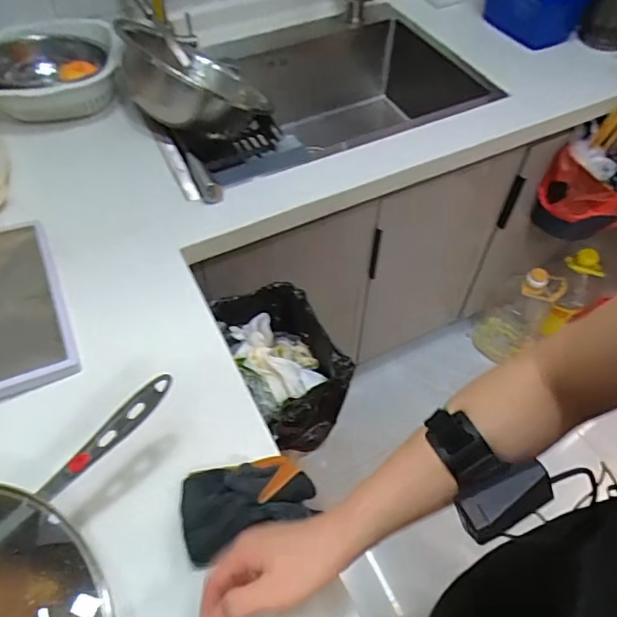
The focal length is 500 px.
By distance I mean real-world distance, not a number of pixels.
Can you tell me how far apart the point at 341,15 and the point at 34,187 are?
0.732m

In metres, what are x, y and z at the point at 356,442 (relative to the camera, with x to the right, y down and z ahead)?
(0.131, 0.369, 1.376)

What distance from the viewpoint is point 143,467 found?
0.549 meters

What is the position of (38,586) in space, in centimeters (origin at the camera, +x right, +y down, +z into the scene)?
(-27.7, 28.6, 51.6)

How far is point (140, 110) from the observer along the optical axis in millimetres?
852

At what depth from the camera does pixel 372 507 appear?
0.385m

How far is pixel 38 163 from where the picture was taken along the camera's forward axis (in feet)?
2.917

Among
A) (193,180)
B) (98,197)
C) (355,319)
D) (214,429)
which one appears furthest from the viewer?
(355,319)

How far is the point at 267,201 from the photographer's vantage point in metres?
0.853

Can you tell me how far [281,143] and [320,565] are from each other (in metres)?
0.715

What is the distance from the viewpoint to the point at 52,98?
0.803m

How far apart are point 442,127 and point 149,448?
0.740m

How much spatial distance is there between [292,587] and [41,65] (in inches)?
37.35

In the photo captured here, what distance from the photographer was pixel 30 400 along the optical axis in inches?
23.36

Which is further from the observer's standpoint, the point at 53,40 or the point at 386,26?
the point at 386,26

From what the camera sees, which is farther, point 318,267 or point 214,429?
point 318,267

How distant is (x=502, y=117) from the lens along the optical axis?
37.76 inches

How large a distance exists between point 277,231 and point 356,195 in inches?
5.86

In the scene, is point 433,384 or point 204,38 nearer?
point 204,38

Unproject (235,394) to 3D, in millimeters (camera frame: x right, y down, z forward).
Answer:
(-88, 103, 606)

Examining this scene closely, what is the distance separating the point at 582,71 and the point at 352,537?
3.452ft

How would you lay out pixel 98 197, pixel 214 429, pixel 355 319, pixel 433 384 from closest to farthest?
pixel 214 429 → pixel 98 197 → pixel 355 319 → pixel 433 384

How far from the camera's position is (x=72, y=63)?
0.895 metres
